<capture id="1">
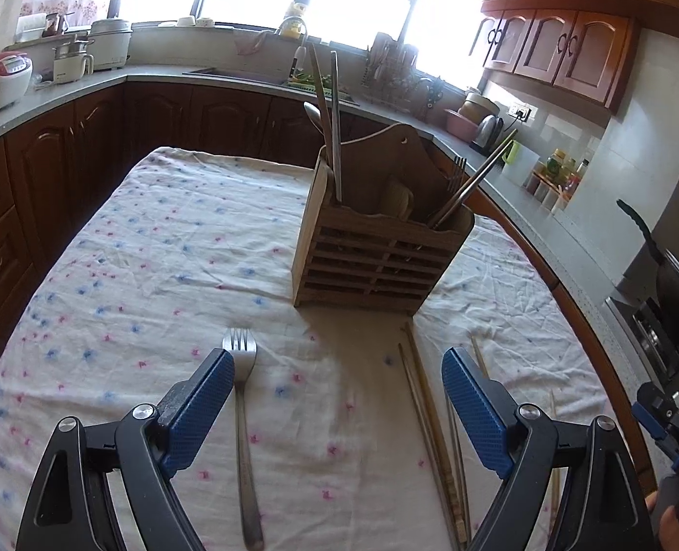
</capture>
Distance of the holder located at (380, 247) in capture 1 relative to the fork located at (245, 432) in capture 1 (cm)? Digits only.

18.6

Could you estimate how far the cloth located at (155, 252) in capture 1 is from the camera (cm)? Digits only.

28.5

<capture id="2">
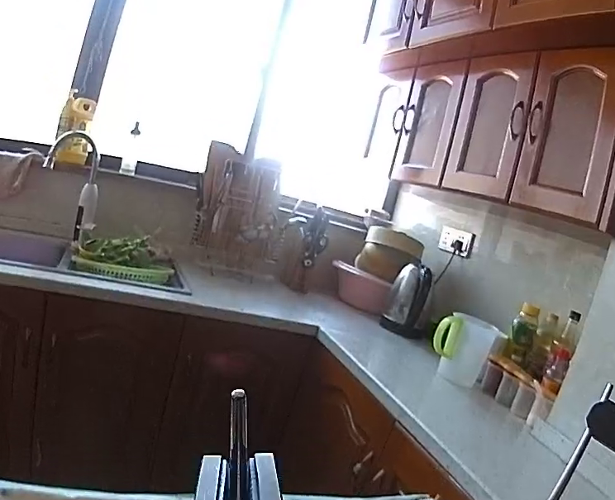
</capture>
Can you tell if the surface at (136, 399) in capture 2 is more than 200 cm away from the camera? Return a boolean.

false

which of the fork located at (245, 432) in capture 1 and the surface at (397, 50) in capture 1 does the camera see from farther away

surface at (397, 50) in capture 1

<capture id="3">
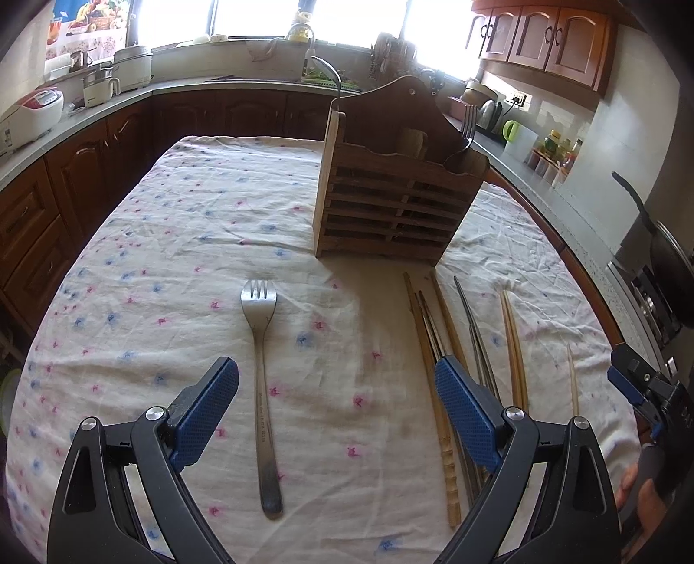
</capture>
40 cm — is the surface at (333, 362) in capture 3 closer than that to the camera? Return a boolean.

true

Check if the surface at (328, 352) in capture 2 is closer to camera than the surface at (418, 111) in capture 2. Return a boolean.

true

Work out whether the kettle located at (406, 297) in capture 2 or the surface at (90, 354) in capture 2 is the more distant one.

kettle located at (406, 297) in capture 2

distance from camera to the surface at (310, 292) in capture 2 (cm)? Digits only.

178.9

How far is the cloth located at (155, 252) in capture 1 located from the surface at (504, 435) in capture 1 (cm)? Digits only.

33.6

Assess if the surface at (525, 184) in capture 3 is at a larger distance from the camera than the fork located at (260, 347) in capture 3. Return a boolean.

true

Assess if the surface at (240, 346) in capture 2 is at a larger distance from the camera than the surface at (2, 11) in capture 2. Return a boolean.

false

